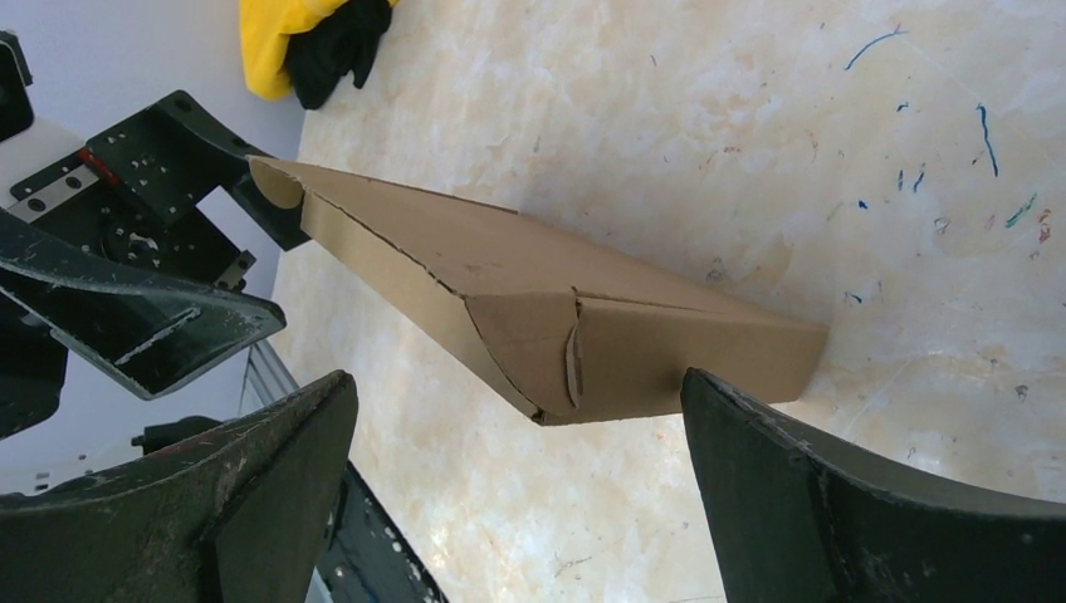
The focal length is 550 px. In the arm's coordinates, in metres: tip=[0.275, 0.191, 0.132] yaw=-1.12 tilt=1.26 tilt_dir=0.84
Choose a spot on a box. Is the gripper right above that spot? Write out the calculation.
Box: at (571, 323)
Going straight down, the gripper lands at: (739, 394)
Gap right in the image ≈ 0.036 m (measured in the arm's xy plane; from this camera angle, the point appears left of the landing spot)
Gap up in the image ≈ 0.009 m
Image right, in the arm's axes = (cos(yaw), sin(yaw)) = (cos(-1.12), sin(-1.12)) = (0.436, -0.900)
Image up, in the arm's axes = (-sin(yaw), cos(yaw)) = (0.900, 0.436)
Move = gap right × image right + gap up × image up = 0.036 × (0.436, -0.900) + 0.009 × (0.900, 0.436) = (0.024, -0.028) m
New position = tip + move = (0.275, 0.191) + (0.024, -0.028) = (0.299, 0.163) m
Distance to move = √(0.024² + (-0.028)²) = 0.037 m
Lined up (within 0.02 m)? 0.037 ≥ 0.02, so no
